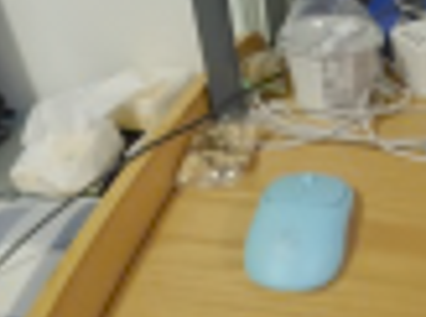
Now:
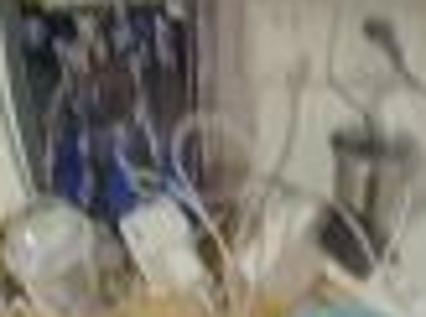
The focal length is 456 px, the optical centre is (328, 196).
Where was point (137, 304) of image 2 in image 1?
[409, 103]
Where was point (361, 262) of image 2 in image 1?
out of view
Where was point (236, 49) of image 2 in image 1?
out of view
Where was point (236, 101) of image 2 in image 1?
out of view
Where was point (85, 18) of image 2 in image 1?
out of view
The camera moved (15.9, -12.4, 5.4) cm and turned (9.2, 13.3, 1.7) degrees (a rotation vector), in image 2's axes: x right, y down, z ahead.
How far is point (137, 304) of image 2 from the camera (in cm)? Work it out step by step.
Match in image 1: (409, 103)
Lens distortion: too large to triangulate
Depth ≈ 40.7 cm
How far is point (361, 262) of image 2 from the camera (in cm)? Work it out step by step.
Match in image 1: out of view, so can't triangulate
Depth ≈ 39.5 cm
